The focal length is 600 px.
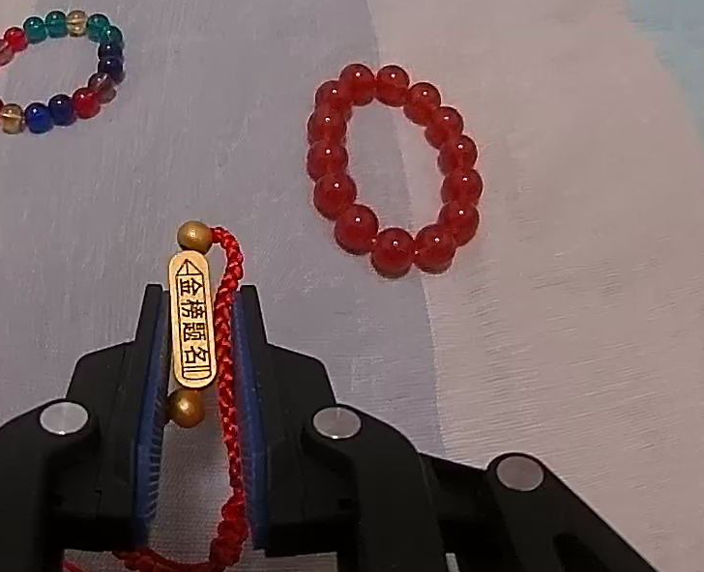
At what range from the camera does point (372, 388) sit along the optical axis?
0.17 m

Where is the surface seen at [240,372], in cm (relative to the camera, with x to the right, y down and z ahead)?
(-1.8, 1.5, 9.8)

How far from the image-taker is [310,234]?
188 mm

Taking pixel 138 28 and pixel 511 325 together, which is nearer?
pixel 511 325

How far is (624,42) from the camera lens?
25.7cm

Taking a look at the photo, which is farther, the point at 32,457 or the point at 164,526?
the point at 164,526

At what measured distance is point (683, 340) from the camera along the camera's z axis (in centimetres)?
19.1

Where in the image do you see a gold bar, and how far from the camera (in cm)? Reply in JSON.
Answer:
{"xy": [192, 322], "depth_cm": 11.4}

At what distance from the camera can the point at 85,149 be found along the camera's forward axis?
18.4cm

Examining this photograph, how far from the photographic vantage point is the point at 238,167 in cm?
19.3

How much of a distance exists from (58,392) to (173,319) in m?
0.06

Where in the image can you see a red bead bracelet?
(395, 167)

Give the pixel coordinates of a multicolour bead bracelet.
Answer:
[48,71]

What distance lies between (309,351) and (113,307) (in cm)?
5.8

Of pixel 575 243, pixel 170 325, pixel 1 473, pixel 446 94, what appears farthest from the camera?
pixel 446 94

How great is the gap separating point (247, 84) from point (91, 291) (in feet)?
0.32

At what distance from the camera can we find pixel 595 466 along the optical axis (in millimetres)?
168

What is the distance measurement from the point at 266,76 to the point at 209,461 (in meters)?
0.14

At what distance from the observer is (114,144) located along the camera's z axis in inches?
7.37

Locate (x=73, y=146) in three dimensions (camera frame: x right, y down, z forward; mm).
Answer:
(-94, -46, 183)
